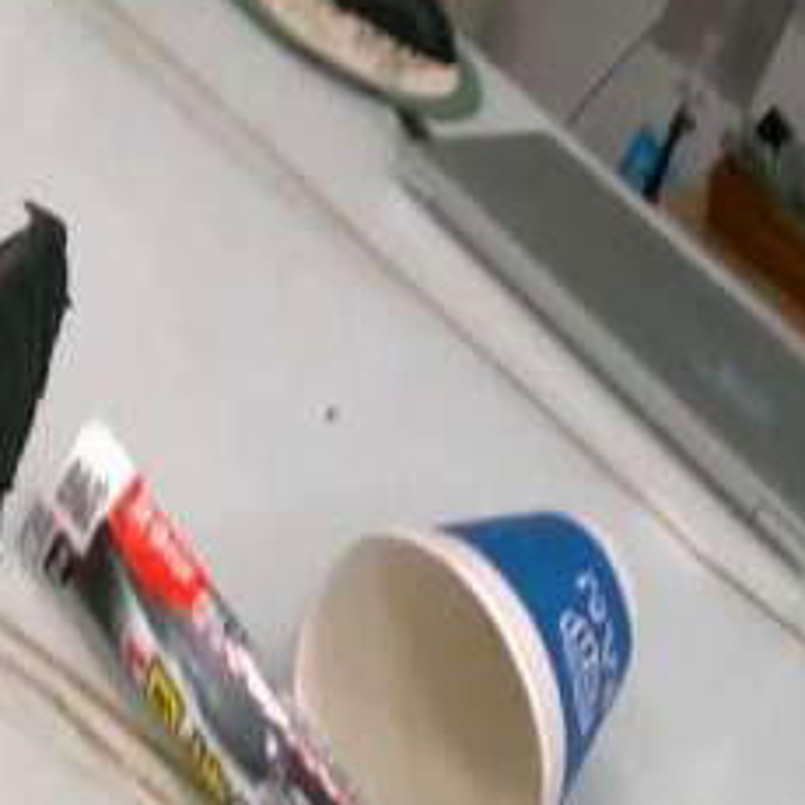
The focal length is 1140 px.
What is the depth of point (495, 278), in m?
0.677
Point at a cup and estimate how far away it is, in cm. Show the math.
Position in the image: (463, 649)
Edges: (306, 617), (589, 748)
Apparent size = √((589 - 306)² + (748 - 617)²) = 312 px
True size ≈ 9.0 cm
Depth = focal length · true size / apparent size = 1140 · 9.0 / 312 = 32.9 cm
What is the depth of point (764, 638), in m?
0.532
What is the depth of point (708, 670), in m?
0.495
